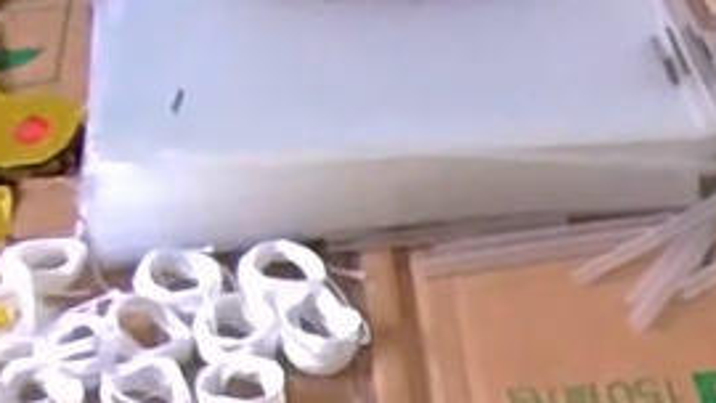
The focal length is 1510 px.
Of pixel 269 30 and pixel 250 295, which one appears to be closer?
pixel 250 295

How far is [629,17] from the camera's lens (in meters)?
0.553

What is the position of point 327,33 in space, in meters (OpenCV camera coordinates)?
(-0.011, -0.063, 0.563)

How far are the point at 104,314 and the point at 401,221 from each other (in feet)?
0.347

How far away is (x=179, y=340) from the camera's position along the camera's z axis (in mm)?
473

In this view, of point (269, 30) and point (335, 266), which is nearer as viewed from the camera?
point (335, 266)

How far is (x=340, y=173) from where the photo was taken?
50.9cm

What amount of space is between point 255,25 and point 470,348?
6.52 inches

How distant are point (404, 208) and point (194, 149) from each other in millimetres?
74

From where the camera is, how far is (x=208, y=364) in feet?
1.525

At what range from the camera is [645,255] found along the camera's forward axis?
495mm

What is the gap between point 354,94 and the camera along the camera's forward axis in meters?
0.532

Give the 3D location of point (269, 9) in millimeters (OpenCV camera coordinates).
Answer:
(-34, -74, 575)

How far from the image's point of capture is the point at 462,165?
50.9 cm

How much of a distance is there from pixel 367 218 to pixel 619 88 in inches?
3.85

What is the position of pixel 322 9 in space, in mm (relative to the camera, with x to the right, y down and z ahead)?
(-14, -73, 575)

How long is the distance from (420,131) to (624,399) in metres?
0.117

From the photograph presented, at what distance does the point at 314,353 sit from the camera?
1.541 ft

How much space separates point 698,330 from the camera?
47.3 centimetres

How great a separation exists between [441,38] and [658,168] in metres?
0.099
